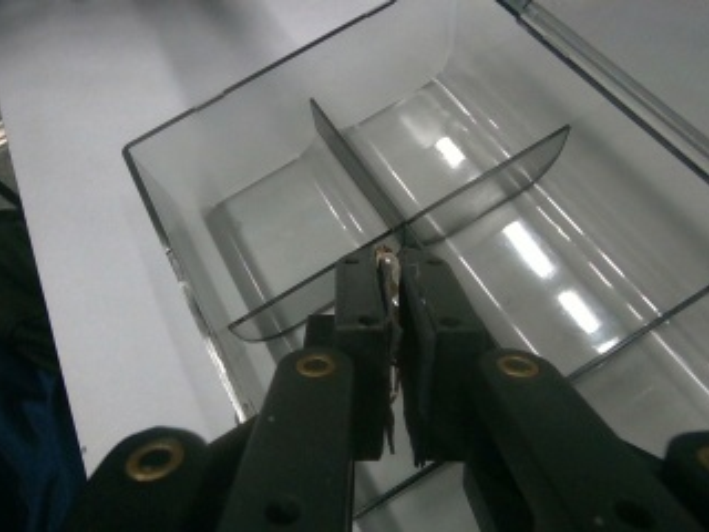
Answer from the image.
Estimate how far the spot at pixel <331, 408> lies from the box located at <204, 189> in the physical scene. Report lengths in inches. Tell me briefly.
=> It comes to 5.1 inches.
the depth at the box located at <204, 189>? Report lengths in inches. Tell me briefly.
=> It's 6.8 inches away.
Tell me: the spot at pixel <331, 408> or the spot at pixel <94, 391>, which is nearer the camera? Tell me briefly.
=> Should be the spot at pixel <331, 408>.
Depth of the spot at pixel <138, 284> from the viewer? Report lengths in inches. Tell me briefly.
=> About 6.9 inches.
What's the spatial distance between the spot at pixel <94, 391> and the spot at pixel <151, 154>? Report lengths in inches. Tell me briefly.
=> That's roughly 3.2 inches.
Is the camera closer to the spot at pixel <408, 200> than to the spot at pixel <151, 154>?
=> No.
